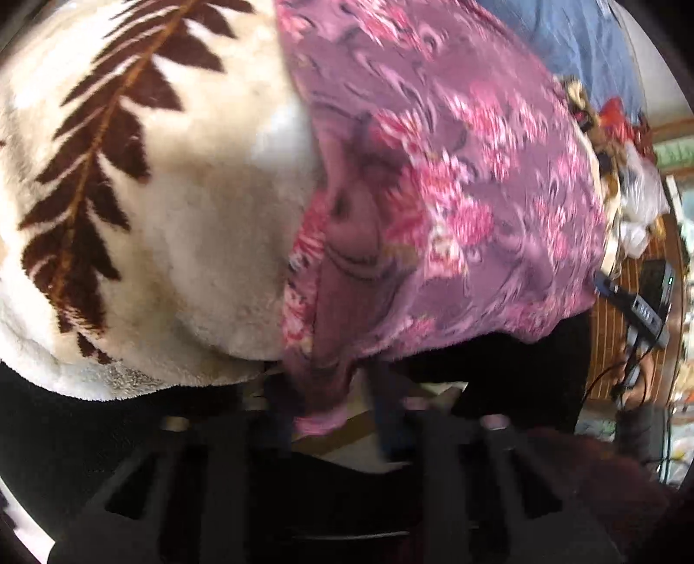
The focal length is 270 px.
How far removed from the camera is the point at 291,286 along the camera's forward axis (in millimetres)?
95

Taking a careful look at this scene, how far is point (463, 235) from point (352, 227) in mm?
60

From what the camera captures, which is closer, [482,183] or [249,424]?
[249,424]

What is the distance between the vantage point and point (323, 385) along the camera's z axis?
0.100 m

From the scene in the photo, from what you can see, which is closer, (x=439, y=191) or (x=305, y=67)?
(x=305, y=67)

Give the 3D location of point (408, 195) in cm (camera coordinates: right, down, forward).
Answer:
(2.6, -3.2, 8.8)

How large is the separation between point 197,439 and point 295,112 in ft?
0.365

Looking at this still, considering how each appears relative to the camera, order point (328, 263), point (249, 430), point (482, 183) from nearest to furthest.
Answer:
point (249, 430) → point (328, 263) → point (482, 183)

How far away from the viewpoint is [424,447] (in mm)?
64

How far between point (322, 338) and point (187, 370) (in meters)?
0.057

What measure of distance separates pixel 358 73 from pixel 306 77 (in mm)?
21

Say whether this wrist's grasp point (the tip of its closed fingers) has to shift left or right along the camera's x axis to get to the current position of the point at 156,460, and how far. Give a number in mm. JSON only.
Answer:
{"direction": "left", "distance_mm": 52}

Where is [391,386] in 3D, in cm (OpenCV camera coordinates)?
(2.1, 3.7, 9.1)

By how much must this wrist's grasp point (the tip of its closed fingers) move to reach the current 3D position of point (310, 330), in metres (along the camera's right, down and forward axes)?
(-0.009, -0.018, -0.032)

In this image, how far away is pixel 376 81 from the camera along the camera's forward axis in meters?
0.083

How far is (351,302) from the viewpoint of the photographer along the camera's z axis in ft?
0.308

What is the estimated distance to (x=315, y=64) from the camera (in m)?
0.075

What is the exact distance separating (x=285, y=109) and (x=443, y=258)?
86 mm

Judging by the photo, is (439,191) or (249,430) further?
(439,191)

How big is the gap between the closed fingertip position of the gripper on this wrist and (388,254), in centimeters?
6.4

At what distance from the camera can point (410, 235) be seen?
0.292ft

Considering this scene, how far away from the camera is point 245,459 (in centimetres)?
6.0

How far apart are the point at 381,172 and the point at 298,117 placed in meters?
0.035

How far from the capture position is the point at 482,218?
11.9 centimetres

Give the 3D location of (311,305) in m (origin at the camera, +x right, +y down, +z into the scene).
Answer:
(-0.009, 0.008, 0.097)

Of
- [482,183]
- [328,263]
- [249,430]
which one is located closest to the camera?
[249,430]
